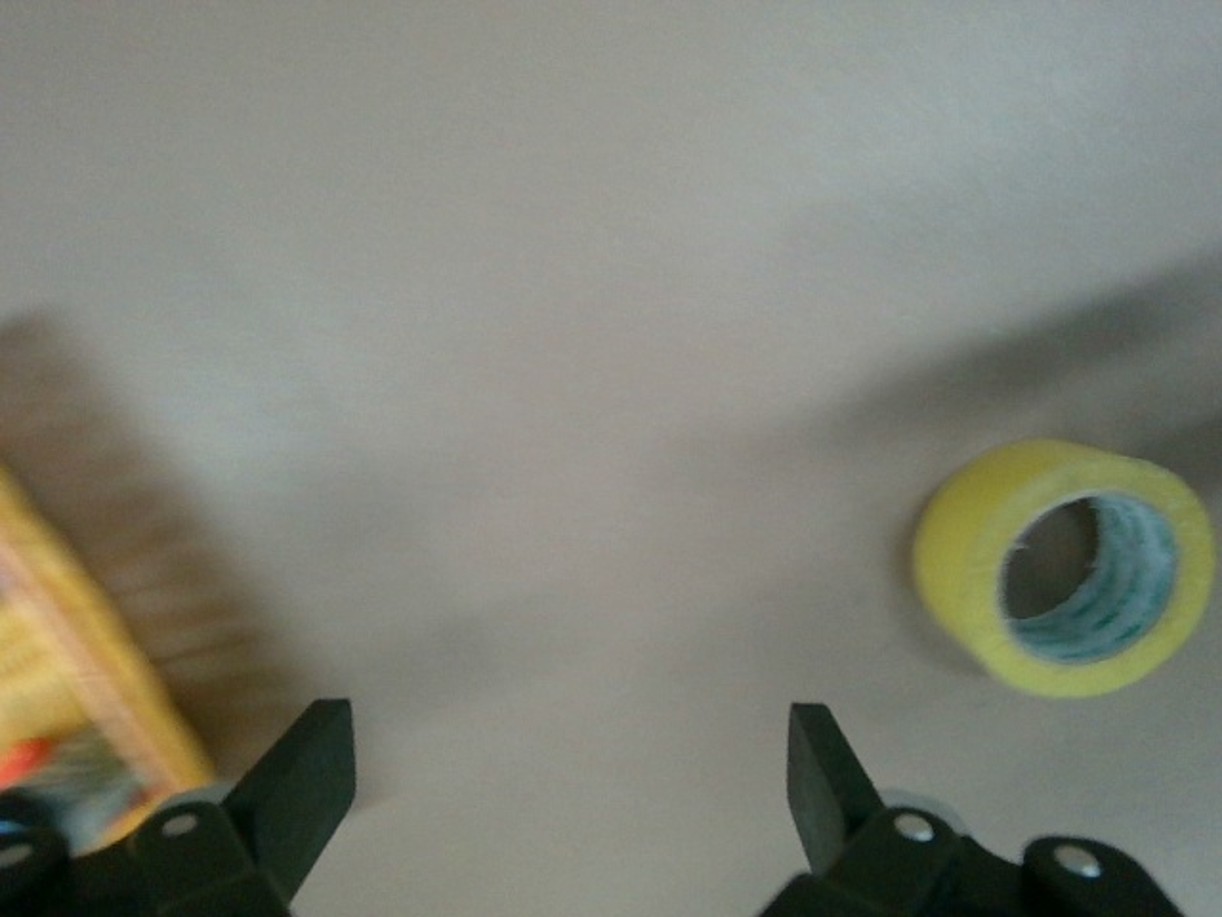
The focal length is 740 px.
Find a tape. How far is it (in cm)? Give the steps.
Position in the image: (1135, 610)
Opposite edges: (1030, 692), (1091, 448)
Span in the image = √((1091 − 1030)² + (692 − 448)²) = 252 px
Actual span ≈ 10.8 cm
Depth = focal length × actual span / span in the image = 740 × 10.8 / 252 = 31.7 cm
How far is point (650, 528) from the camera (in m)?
0.356
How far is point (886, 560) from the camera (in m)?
0.361
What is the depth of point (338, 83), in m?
0.318
